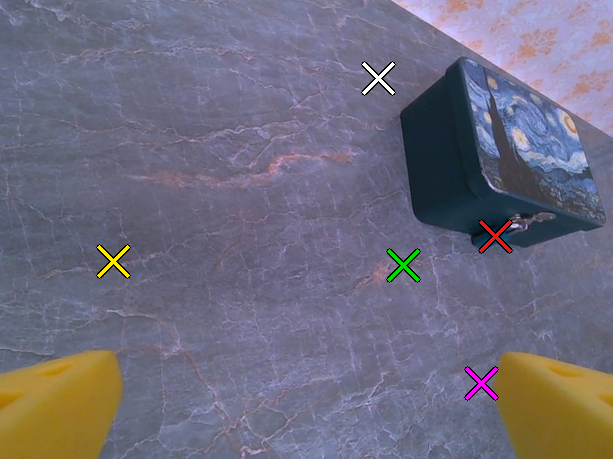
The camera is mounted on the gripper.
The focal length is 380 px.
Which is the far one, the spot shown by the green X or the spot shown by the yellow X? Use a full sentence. Of the spot shown by the green X and the spot shown by the yellow X, the more remote from the camera is the spot shown by the green X.
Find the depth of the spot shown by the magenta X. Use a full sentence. From where the picture was taken, the spot shown by the magenta X is about 30.1 cm away.
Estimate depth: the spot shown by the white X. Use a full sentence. The image puts the spot shown by the white X at a depth of 37.4 cm.
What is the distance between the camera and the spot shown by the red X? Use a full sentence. From the viewpoint of this photo, the spot shown by the red X is 34.1 cm away.
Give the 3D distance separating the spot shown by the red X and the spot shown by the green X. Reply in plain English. Straight-line distance, the spot shown by the red X to the spot shown by the green X: 10.5 cm.
